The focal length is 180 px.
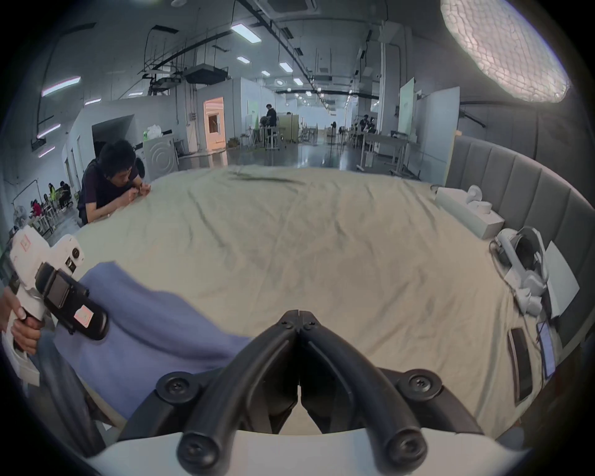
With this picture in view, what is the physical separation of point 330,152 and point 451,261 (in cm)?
487.8

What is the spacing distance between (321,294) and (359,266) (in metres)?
0.098

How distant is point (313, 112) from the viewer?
18.109 feet

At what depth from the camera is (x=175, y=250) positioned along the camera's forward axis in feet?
1.071

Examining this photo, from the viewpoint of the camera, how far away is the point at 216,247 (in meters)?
0.340

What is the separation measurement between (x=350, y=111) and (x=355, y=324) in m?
7.392

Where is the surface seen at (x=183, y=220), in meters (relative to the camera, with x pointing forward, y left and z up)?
(0.434, 0.322, 0.050)

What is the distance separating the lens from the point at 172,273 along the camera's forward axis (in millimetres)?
272

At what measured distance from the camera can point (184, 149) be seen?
5662 mm

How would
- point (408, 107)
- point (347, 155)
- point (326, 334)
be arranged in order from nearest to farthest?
point (326, 334)
point (408, 107)
point (347, 155)

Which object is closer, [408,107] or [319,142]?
[408,107]

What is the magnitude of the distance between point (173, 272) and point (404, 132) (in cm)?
433.4

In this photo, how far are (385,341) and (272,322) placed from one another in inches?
6.06

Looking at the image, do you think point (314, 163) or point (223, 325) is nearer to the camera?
point (223, 325)

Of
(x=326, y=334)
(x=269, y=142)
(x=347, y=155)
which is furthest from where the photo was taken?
(x=269, y=142)

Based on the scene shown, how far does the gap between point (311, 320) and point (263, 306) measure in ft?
0.553

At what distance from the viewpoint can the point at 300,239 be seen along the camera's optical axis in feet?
1.213

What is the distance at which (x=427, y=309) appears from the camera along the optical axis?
0.719ft

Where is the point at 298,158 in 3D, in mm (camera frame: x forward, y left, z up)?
(3833, -32, 1840)

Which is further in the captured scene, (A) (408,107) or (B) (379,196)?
(A) (408,107)

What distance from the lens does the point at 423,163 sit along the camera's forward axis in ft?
8.641

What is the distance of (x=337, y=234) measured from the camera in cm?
38.8

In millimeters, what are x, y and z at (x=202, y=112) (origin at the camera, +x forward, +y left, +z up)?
(5408, 3935, 5205)
